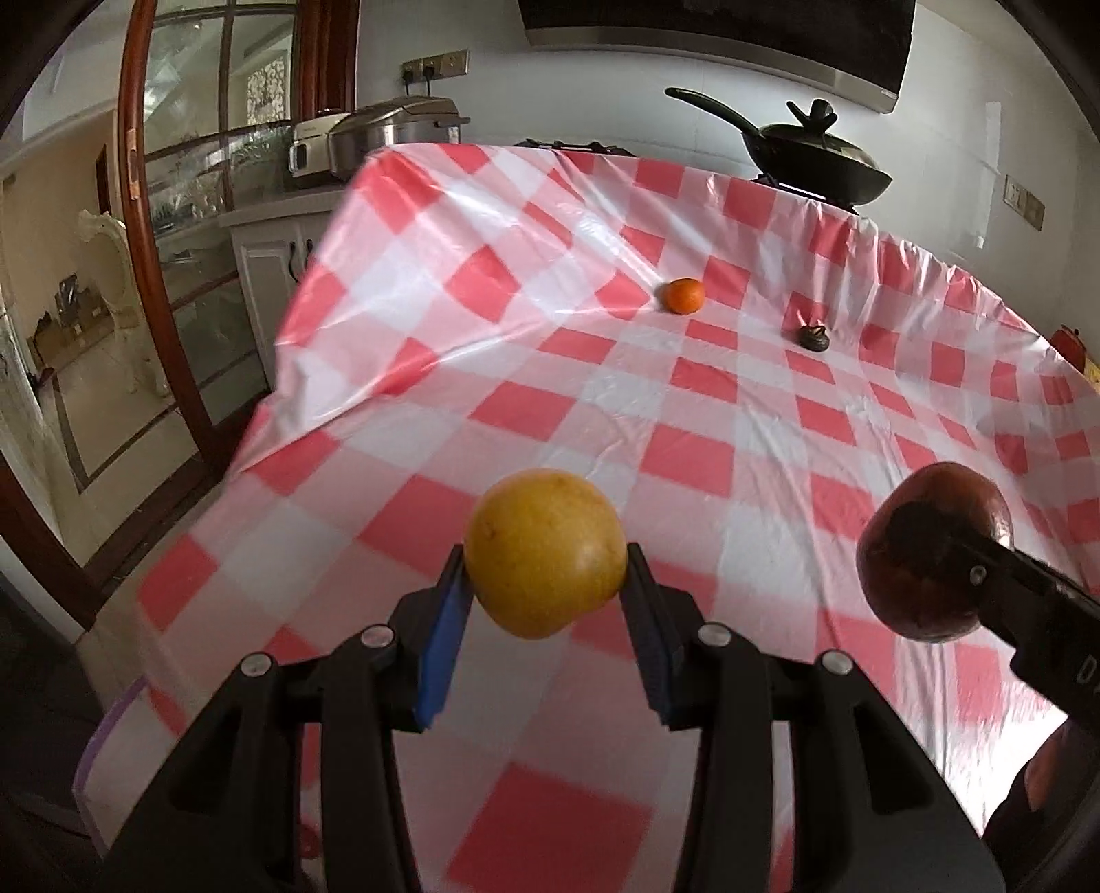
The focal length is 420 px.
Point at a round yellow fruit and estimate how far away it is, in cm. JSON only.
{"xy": [544, 547], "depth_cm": 9.5}
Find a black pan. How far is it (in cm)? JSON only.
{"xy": [808, 159], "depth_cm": 47.2}
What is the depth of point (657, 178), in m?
0.427
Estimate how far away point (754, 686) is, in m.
0.061
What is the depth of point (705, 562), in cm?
19.5
